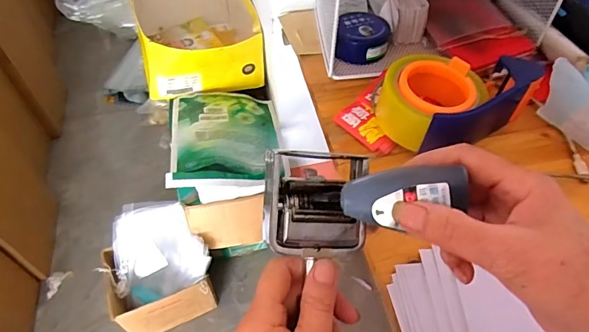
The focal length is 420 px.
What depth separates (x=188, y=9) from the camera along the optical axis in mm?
998

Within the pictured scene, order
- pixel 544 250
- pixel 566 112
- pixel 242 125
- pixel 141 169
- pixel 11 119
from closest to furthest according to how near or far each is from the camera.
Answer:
pixel 544 250 < pixel 566 112 < pixel 242 125 < pixel 11 119 < pixel 141 169

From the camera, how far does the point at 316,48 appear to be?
20.58 inches

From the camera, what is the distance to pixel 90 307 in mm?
865

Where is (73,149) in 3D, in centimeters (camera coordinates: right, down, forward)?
(-60.2, -4.6, 113.7)

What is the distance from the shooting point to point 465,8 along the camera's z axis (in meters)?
0.52

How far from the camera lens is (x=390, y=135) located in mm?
417

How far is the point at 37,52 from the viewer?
43.09 inches

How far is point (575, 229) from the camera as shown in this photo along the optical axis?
0.21m

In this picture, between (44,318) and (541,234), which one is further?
(44,318)

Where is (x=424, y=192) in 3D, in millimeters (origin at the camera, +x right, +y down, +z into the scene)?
(74, 15, 236)

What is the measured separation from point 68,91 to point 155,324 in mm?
879

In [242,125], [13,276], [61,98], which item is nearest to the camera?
[242,125]

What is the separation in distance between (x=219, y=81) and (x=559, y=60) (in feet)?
1.83

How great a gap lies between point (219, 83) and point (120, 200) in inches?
17.16

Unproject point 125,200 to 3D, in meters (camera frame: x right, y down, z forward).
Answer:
(-0.417, 0.084, 1.026)

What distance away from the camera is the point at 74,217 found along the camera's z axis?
97.4 cm

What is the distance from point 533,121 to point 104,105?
1174 millimetres

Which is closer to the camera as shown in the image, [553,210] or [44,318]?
[553,210]

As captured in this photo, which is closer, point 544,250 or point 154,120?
point 544,250

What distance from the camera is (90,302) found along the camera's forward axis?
0.87 meters

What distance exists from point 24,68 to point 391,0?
3.067 ft

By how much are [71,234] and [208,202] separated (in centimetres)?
40.8
